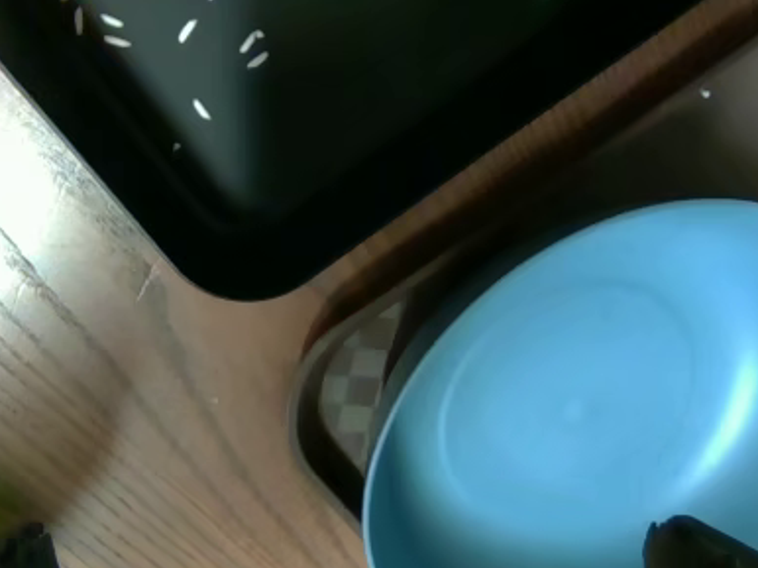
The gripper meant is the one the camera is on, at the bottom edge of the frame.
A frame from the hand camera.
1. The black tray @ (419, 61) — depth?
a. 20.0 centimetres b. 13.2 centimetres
a
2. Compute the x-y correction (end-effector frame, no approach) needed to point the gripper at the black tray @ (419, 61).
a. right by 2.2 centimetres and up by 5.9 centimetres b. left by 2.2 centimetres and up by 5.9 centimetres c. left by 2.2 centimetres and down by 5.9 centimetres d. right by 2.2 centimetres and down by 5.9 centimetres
a
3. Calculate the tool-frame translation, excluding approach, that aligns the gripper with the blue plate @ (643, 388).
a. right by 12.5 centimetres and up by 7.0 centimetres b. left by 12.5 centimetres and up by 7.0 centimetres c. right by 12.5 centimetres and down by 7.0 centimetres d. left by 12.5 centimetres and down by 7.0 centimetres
c
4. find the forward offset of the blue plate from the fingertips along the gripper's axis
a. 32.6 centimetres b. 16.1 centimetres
b
